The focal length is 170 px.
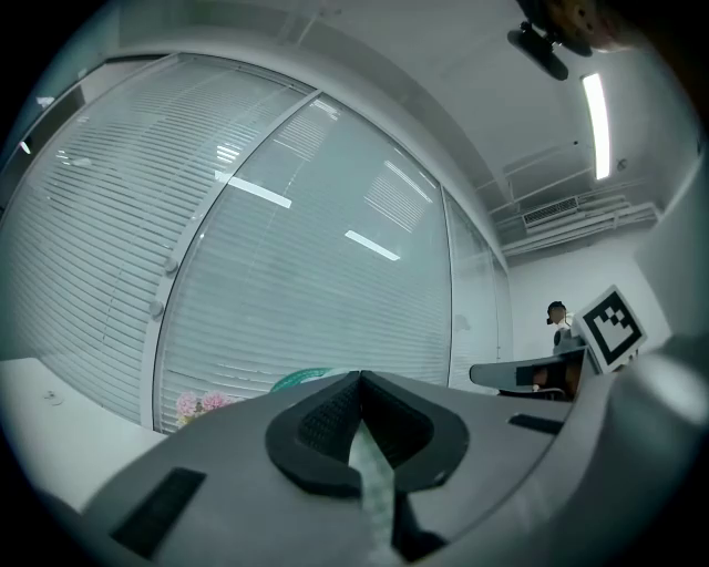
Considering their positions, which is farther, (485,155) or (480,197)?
(480,197)

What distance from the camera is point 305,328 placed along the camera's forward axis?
1.412ft

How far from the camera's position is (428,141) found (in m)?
1.286

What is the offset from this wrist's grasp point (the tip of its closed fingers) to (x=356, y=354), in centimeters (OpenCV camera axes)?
(-0.6, 16.5, 38.3)

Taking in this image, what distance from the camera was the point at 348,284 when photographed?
0.528m

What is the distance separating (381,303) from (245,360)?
447 mm

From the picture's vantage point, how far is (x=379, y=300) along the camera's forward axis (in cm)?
58.1

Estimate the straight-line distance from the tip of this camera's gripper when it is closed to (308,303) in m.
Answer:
0.366

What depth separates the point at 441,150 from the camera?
146.4 centimetres

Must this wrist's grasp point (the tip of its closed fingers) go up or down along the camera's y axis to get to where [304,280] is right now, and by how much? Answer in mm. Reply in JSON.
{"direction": "up", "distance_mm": 64}

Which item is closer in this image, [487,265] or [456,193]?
[456,193]

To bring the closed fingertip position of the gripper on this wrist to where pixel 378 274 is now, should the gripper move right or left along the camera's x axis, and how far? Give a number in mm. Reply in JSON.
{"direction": "right", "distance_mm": 75}

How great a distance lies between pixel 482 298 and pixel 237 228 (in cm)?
158.7

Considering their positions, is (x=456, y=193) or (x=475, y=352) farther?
(x=456, y=193)

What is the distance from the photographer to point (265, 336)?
37.2cm

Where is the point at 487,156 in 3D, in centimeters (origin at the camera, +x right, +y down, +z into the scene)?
(165.5, -160.2, 144.9)

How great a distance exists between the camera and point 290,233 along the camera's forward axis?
0.458 metres

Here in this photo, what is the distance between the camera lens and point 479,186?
6.102 ft

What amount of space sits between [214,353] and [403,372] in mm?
605

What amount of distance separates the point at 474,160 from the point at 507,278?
6.146ft

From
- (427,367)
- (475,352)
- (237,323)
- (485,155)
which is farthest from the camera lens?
(485,155)

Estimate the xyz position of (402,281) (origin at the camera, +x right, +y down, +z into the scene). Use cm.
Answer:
(19.2, -1.0, 66.4)

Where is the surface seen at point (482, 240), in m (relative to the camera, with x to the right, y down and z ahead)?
(1.394, -0.480, 1.548)

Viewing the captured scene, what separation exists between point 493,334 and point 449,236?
1.040 m

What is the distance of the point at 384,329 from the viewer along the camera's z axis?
1.873 feet

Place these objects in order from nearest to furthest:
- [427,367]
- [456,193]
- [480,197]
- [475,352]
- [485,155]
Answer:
[427,367] → [475,352] → [456,193] → [485,155] → [480,197]

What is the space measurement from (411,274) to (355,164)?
0.561 m
